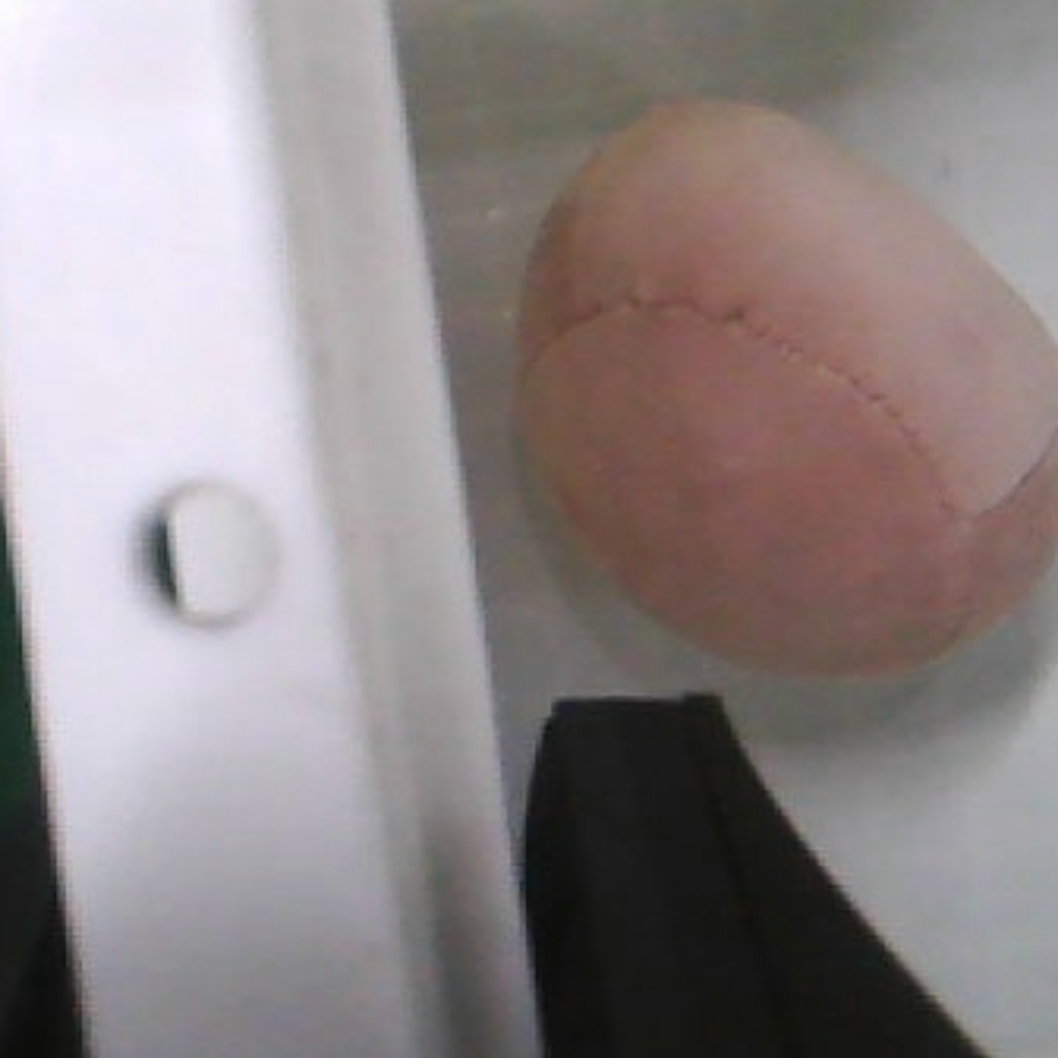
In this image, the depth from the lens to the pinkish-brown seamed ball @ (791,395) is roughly 20.6 cm.
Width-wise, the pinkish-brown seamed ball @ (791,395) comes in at 8.7 cm.
